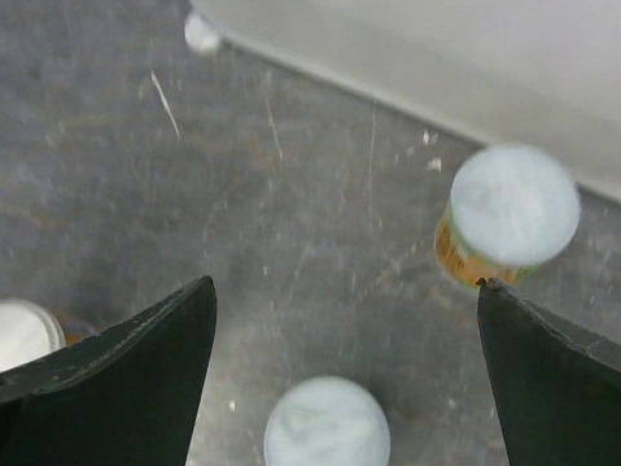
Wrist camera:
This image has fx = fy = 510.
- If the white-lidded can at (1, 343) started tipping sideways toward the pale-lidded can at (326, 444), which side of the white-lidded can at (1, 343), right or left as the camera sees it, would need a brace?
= right
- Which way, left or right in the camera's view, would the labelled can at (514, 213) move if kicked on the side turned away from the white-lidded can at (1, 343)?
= left
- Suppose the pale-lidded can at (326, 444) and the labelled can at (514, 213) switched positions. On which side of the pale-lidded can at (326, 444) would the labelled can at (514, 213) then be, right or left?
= left
